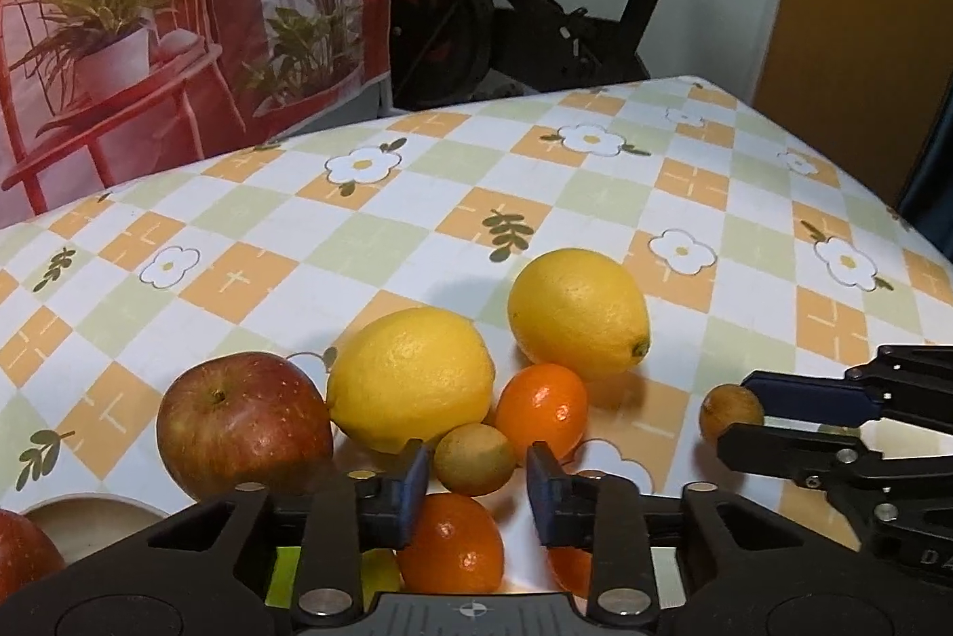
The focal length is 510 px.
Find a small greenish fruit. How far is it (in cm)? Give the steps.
Pixel: (476, 458)
Endpoints: (446, 489), (501, 433)
Size in the image = √((501 - 446)² + (489 - 433)²) = 78 px
Actual size ≈ 2.7 cm
Depth = focal length · actual size / size in the image = 510 · 2.7 / 78 = 17.7 cm
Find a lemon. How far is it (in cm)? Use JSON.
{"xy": [410, 380], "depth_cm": 17.6}
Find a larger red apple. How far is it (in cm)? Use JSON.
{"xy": [244, 424], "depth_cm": 15.2}
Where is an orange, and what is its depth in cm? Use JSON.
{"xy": [542, 407], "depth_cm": 18.6}
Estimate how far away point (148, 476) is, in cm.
19.2
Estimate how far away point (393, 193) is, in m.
0.33
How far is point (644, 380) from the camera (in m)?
0.23
